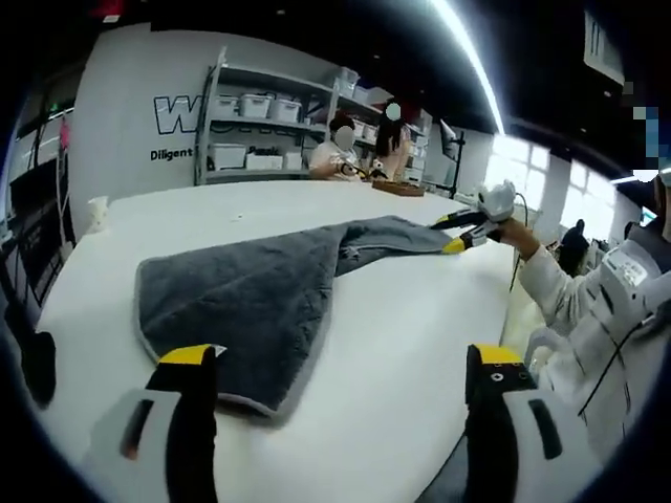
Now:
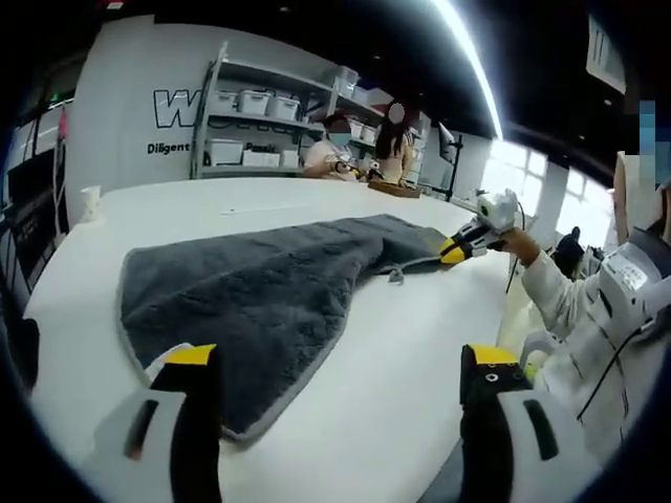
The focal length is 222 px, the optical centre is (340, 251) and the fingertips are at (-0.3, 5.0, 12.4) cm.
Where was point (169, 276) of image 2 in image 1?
[184, 284]
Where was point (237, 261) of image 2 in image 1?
[248, 268]
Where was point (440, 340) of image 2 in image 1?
[441, 333]
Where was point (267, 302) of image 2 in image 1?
[279, 306]
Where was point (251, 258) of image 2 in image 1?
[261, 264]
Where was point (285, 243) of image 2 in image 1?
[293, 249]
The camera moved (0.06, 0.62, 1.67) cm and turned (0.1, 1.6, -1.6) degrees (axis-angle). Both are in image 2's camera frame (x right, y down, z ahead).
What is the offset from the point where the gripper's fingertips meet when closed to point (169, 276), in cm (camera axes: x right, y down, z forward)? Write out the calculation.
Match in image 1: (184, 284)
Lens distortion: too large to triangulate
Depth ≈ 21.2 cm
Right of the camera ≈ -21.0 cm
Down from the camera ≈ 3.0 cm
Offset = (right, down, depth) − fingertips = (-21.0, 3.0, 21.2) − (-0.3, 5.0, 12.4) = (-20.7, -2.0, 8.8) cm
If I closed now, would that point be between the fingertips? no
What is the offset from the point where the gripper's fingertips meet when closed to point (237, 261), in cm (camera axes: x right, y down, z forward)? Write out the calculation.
Match in image 1: (248, 268)
Lens distortion: small
Corrected for the turn = (248, 268) rotated by (-0.1, -1.6, 1.6) degrees = (240, 266)
Shift in y = 266 − 261 = 5 px, too small to triangulate
Depth ≈ 28.2 cm
Right of the camera ≈ -14.2 cm
Down from the camera ≈ 1.3 cm
Offset = (right, down, depth) − fingertips = (-14.2, 1.3, 28.2) − (-0.3, 5.0, 12.4) = (-13.9, -3.7, 15.8) cm
If I closed now, would that point be between the fingertips? no
